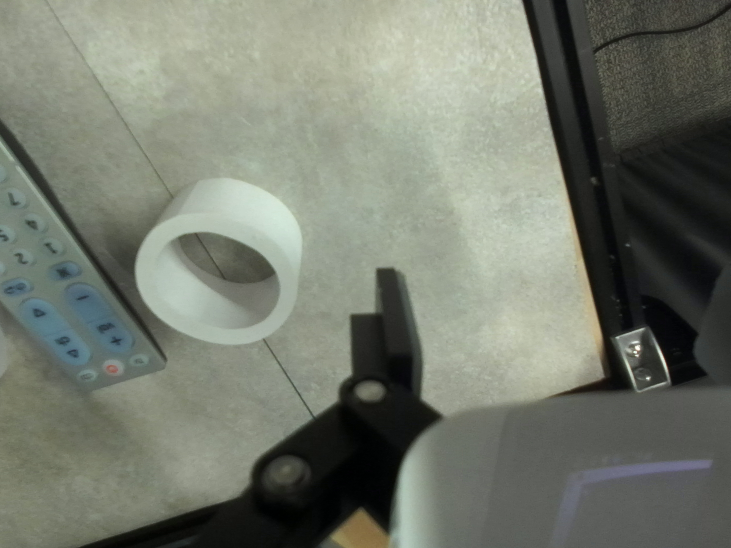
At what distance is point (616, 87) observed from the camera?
1.08 m

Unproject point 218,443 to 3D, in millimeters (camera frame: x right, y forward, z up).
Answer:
(-87, 323, -101)

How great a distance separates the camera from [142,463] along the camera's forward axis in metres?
0.33

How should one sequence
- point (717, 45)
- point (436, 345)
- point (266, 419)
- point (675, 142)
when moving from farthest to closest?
1. point (675, 142)
2. point (717, 45)
3. point (266, 419)
4. point (436, 345)

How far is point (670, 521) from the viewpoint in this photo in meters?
0.07

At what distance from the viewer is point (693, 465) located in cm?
7.5

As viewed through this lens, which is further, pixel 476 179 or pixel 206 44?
pixel 476 179

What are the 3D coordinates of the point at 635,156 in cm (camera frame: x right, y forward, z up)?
(54.7, 112.3, 23.9)

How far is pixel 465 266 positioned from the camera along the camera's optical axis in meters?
0.27

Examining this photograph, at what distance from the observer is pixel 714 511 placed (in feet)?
0.23

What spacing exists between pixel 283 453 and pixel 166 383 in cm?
22.1

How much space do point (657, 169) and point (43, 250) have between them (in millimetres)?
1068

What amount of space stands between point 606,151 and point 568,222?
35mm

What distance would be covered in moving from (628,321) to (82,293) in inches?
10.69

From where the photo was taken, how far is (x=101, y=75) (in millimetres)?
220

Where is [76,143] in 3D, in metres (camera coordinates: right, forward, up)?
(-0.124, 0.233, 0.056)

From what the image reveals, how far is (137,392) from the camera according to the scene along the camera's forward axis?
0.30m

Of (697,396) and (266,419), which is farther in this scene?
(266,419)

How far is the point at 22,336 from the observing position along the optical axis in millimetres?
279

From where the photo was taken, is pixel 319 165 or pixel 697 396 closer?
pixel 697 396

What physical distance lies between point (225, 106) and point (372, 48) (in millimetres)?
65

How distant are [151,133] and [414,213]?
0.397ft

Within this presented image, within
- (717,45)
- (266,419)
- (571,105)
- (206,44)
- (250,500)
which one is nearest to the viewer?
(250,500)
